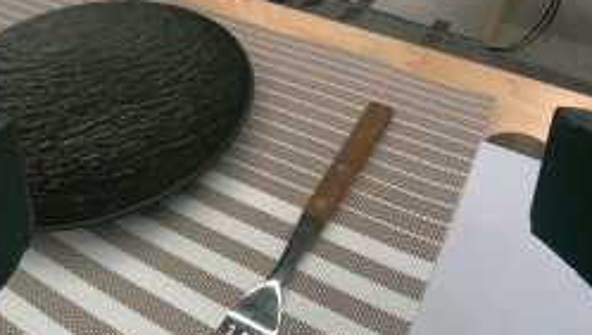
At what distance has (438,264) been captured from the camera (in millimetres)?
262

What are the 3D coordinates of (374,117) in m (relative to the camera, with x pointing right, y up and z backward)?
(0.046, 0.030, -0.316)

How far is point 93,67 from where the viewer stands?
0.342m

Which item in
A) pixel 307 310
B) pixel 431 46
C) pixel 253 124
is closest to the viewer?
pixel 307 310

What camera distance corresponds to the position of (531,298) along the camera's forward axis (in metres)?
0.253

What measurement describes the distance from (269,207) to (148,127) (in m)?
0.091

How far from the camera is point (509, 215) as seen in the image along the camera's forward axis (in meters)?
0.283

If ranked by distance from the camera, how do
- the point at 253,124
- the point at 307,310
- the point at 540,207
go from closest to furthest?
the point at 540,207 < the point at 307,310 < the point at 253,124

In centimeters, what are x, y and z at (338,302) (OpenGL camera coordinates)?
(1.9, -6.2, -24.7)

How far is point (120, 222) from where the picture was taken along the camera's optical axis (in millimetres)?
271

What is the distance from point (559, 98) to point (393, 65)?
0.116 metres

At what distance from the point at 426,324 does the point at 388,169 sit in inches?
3.60

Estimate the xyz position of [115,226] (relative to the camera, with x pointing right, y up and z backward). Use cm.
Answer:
(-9.6, -3.2, -26.9)

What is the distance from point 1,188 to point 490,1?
1.872 metres

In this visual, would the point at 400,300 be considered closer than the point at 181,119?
Yes

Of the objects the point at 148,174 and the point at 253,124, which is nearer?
the point at 148,174

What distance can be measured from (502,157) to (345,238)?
110mm

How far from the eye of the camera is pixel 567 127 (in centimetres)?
9.0

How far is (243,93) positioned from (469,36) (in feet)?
4.747

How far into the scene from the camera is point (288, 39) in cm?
39.1

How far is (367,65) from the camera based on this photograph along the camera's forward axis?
0.372 metres

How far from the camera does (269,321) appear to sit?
0.238 metres

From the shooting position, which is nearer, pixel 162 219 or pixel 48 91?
pixel 162 219
